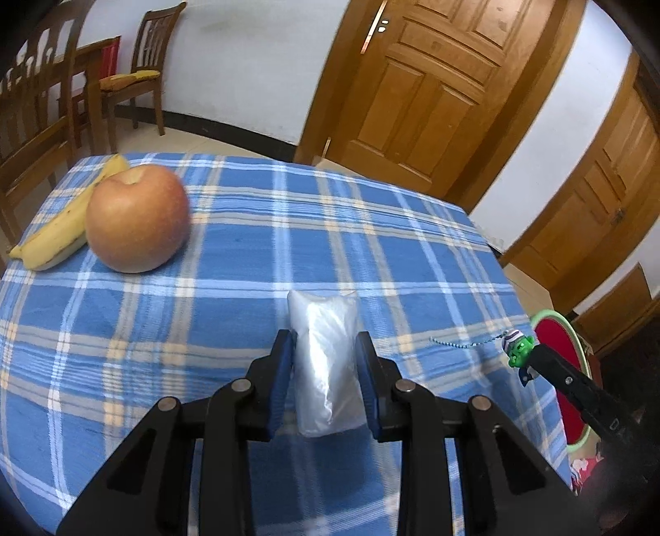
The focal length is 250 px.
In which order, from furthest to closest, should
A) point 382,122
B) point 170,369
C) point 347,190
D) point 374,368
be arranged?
point 382,122
point 347,190
point 170,369
point 374,368

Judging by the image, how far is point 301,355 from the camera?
0.107m

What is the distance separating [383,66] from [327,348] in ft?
4.744

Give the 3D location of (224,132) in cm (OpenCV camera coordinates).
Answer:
(-61.7, -84.4, 126.6)

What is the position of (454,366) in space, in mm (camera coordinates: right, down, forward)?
(99, 72, 170)

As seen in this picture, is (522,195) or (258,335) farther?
(522,195)

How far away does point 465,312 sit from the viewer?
21.1 cm

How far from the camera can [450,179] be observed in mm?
1291

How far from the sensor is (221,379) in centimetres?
11.8

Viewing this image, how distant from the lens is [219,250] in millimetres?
169

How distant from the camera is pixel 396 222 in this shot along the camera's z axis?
26.2cm

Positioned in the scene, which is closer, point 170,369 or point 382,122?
point 170,369

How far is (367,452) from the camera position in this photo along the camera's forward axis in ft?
0.379

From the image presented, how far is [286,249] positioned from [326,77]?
45.12 inches

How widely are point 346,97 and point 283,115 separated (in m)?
0.364

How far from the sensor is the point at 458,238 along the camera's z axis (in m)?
0.294

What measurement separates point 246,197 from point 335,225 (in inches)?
3.34

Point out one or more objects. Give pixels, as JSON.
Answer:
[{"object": "clear plastic packet", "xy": [323, 362]}]
